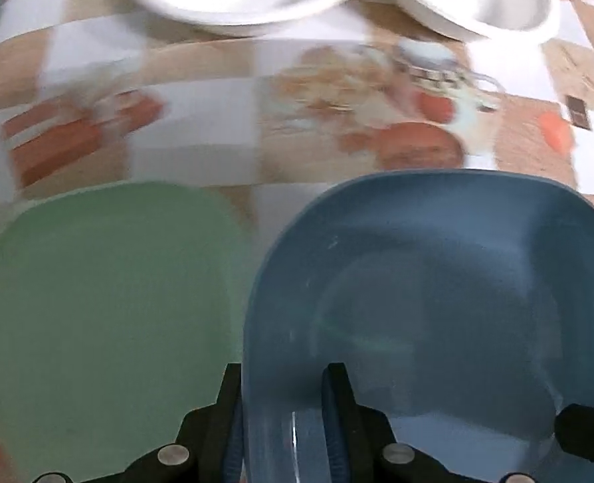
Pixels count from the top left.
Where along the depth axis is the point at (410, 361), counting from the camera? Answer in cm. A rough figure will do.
11 cm
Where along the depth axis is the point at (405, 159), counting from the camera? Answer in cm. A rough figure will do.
19 cm
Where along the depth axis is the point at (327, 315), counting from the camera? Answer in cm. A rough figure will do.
11 cm
